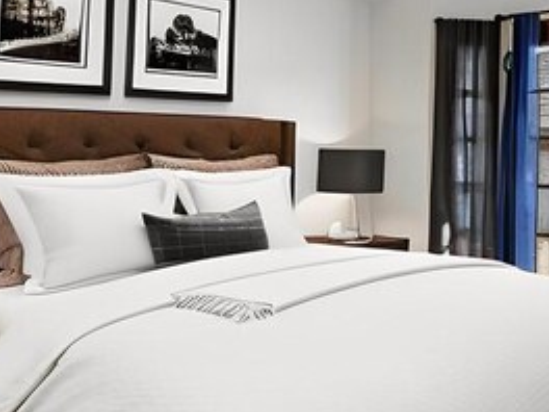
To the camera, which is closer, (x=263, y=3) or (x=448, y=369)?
(x=448, y=369)

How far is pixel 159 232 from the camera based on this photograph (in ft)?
9.72

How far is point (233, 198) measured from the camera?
132 inches

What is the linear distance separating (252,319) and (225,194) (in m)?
1.39

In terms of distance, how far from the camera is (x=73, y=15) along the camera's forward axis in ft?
11.6

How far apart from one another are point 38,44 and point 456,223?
107 inches

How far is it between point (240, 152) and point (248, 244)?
1.06 m

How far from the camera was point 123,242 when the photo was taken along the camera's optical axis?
2957mm

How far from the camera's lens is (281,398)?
5.14 ft

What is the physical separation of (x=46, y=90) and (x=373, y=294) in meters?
2.01

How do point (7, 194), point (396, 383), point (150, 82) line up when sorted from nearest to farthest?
point (396, 383) → point (7, 194) → point (150, 82)

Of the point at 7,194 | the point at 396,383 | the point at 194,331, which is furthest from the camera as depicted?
the point at 7,194

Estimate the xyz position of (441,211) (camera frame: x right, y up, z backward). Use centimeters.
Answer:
(113, -4, -455)

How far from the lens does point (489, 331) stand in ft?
6.40

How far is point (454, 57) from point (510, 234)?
1.25 metres

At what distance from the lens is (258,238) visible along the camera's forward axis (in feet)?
10.3

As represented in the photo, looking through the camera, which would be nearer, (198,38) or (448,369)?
(448,369)

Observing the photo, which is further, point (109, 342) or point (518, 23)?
point (518, 23)

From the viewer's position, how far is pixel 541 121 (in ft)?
14.3

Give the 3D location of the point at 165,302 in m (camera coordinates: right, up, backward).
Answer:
(-0.32, -0.29, -2.25)

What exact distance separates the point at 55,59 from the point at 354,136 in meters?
2.19

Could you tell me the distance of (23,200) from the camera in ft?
9.68

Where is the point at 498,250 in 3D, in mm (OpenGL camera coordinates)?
(1499, -306, -4481)
